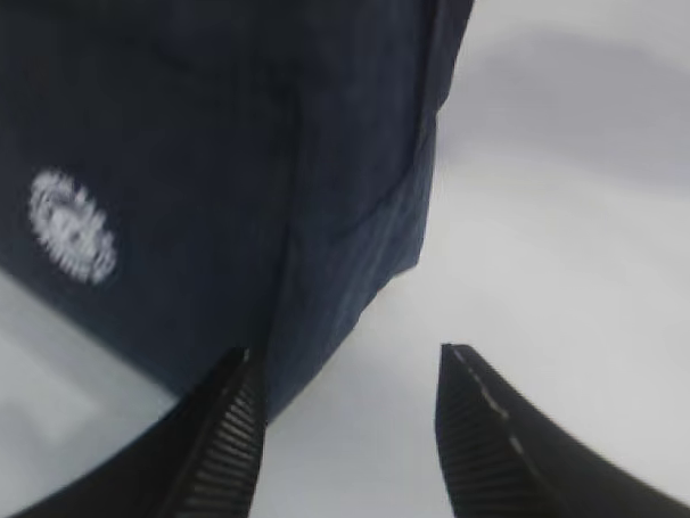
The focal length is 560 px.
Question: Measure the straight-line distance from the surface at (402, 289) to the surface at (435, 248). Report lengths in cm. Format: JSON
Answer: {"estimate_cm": 2.9}

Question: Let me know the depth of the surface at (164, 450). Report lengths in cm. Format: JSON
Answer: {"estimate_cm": 7.9}

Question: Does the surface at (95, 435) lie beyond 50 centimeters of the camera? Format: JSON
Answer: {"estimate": false}

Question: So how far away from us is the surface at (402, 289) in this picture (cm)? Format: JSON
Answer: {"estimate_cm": 26.1}

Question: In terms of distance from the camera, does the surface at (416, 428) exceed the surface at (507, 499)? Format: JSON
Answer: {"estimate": true}

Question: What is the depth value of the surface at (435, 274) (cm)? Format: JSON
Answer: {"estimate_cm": 26.7}

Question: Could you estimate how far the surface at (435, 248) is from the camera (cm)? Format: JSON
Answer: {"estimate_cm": 27.4}

